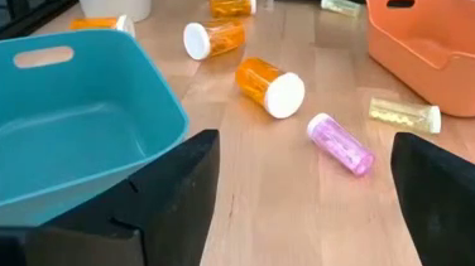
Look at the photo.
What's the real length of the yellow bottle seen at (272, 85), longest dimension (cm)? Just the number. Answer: 7.9
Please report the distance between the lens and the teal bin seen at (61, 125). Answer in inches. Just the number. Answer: 15.2
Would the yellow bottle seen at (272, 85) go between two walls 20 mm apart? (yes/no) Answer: No
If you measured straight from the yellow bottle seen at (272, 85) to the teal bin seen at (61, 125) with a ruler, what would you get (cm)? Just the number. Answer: 20.5
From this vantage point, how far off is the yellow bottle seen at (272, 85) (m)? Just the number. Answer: 0.410
